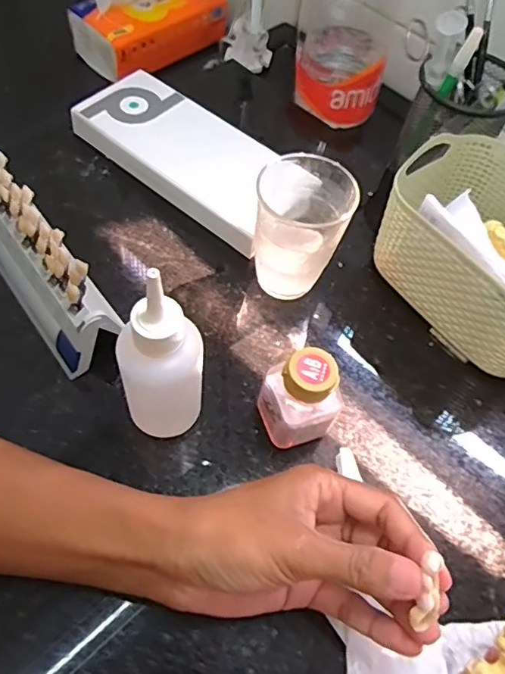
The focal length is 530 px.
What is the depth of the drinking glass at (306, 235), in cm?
38.2
